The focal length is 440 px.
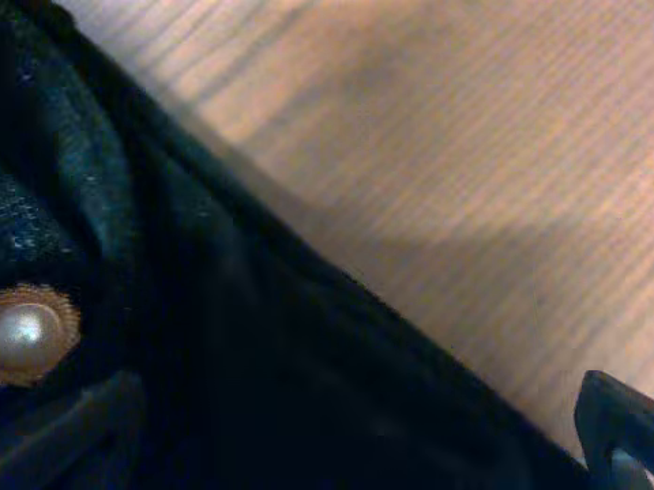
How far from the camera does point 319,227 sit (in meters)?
0.135

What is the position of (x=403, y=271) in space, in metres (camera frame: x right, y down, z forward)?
(0.022, 0.008, 0.126)

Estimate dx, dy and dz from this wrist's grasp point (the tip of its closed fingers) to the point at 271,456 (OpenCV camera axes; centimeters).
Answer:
(-2.1, 1.9, 1.8)

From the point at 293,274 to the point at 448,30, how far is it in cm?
9.9

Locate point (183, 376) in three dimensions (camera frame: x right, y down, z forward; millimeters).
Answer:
(-38, 35, 120)

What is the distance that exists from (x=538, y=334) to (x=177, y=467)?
0.099 meters

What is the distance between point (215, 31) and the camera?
16.6 cm

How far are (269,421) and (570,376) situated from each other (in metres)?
0.078

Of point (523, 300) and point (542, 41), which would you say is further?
point (542, 41)

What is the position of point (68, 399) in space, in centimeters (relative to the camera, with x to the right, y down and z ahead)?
(-4.4, 2.6, 7.9)

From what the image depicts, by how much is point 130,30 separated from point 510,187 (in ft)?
0.497

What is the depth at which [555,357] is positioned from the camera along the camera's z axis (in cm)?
11.1

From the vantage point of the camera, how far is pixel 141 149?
14.0cm

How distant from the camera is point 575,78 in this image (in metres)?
0.134

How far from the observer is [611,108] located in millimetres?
129

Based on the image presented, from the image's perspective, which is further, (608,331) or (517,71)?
(517,71)

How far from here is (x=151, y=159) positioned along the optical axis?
139 millimetres

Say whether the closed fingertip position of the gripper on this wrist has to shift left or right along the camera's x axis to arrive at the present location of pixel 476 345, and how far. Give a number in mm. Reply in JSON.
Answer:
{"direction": "right", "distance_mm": 33}

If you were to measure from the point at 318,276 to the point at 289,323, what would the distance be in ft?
0.049

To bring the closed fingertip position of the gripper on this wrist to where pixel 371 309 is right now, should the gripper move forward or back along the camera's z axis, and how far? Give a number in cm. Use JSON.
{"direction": "forward", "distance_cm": 2.7}

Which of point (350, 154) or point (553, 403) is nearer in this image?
point (553, 403)

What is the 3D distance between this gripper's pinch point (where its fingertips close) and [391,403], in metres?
0.022

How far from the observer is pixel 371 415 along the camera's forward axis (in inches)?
4.46

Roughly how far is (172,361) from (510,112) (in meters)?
0.124

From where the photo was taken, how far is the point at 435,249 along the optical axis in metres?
0.126
